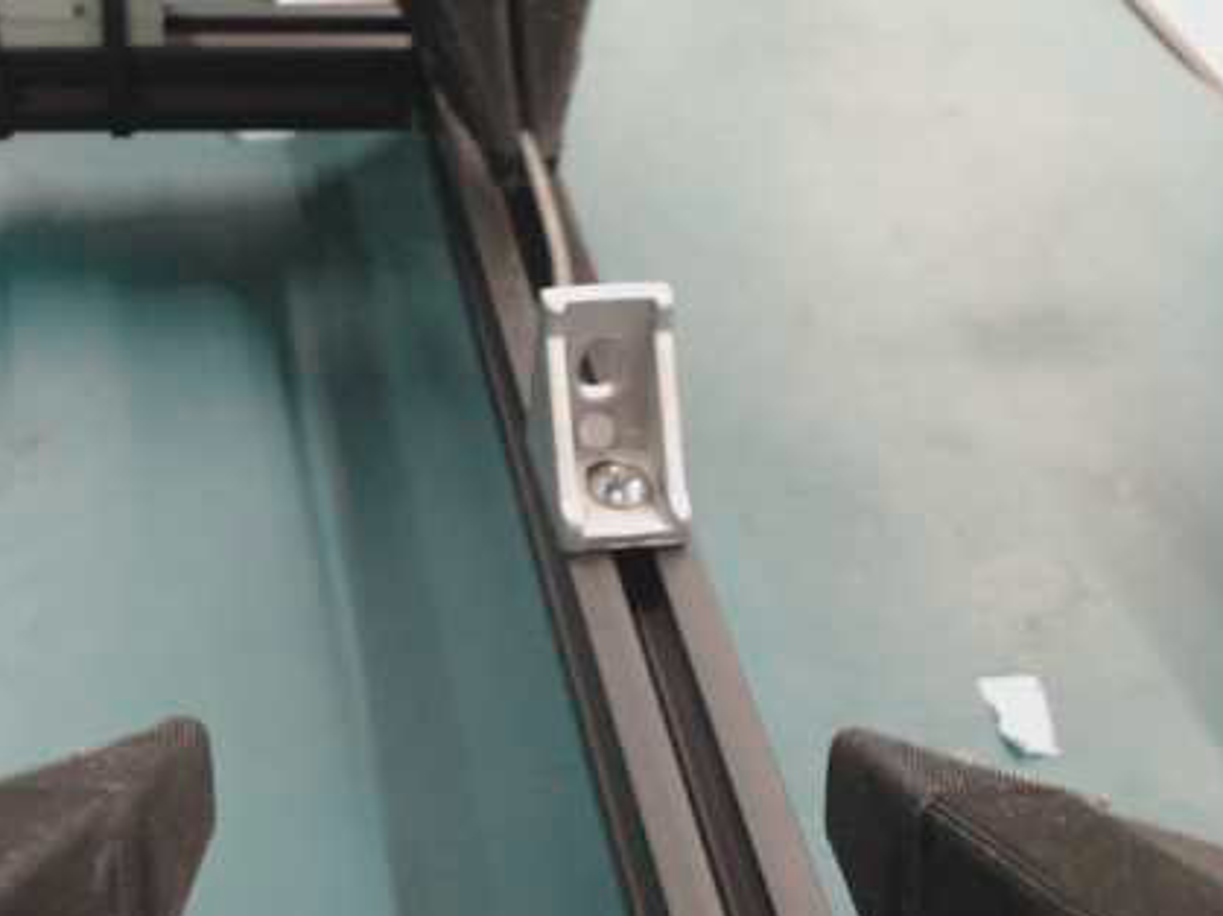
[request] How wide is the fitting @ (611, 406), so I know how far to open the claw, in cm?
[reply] 2.0 centimetres
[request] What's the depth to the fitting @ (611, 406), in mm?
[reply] 260 millimetres
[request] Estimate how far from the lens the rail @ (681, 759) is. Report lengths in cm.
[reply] 22.9 centimetres
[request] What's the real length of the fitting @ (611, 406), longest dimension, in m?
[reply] 0.036 metres
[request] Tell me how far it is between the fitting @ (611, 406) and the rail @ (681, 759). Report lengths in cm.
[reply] 5.8 centimetres
